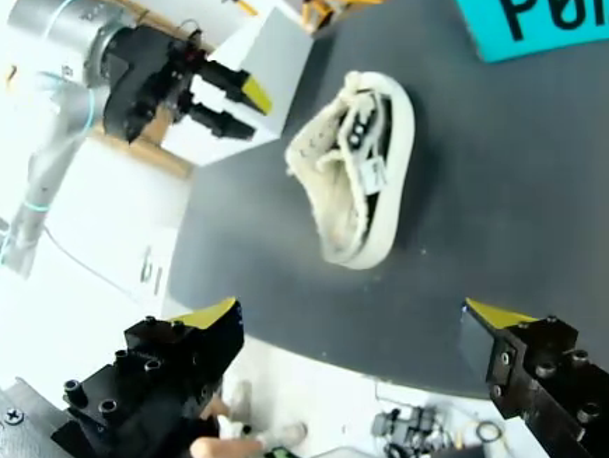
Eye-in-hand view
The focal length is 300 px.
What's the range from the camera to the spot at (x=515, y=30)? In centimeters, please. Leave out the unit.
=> 21.3
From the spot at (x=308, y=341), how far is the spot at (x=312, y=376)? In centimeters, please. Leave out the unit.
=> 100.0
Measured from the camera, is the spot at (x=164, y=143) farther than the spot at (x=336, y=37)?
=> Yes
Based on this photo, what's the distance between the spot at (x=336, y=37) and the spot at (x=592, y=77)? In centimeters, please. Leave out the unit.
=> 51.9
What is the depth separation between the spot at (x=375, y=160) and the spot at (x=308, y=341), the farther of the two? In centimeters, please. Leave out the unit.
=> 6.9
